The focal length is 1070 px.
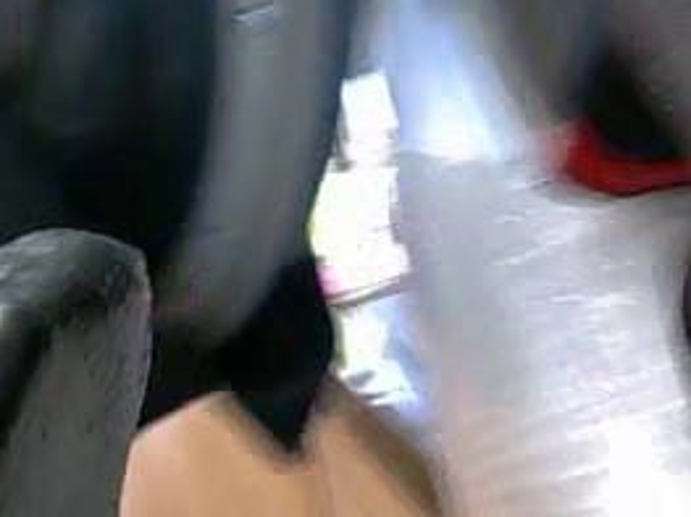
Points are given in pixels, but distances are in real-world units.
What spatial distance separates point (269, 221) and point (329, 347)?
2.82 inches

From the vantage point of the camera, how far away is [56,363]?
0.075 metres

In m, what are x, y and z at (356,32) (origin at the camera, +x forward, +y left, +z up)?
(0.363, -0.004, 0.076)

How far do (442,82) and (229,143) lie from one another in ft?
0.277

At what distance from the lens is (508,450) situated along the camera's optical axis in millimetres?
301

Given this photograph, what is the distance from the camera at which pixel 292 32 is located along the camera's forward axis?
36.5cm

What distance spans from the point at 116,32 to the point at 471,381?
0.175m

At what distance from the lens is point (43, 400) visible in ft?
0.236

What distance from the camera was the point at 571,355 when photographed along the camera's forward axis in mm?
257

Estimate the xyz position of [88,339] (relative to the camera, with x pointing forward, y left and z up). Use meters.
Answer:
(0.081, 0.019, -0.006)

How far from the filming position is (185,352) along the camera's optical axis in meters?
0.425

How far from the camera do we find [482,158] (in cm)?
33.6

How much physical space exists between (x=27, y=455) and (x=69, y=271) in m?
0.019

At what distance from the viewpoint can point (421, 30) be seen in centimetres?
36.1

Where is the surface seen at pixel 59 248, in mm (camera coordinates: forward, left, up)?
(91, 23, 1)

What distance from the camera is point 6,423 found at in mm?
67
